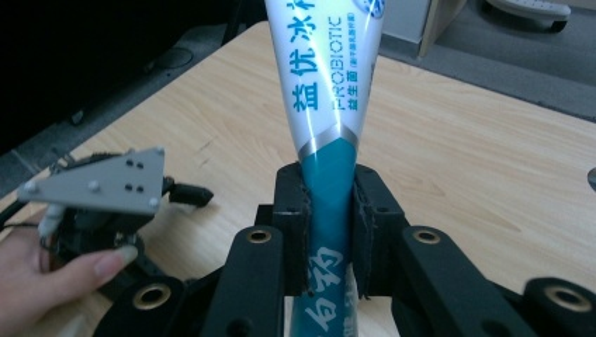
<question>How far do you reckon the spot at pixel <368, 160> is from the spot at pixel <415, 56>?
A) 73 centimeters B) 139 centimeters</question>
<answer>B)</answer>
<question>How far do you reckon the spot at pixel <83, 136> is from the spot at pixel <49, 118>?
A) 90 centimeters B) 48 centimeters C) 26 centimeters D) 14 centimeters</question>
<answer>D)</answer>
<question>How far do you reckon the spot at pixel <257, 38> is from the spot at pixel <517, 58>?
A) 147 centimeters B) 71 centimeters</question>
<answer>A)</answer>
